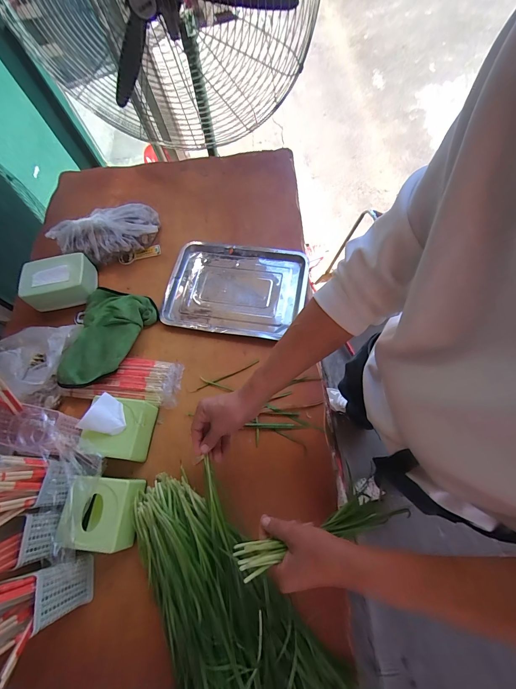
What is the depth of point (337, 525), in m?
0.43
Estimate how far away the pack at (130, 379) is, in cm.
67.8
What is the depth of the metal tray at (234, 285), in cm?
77.1
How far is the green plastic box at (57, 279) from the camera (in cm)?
75.9
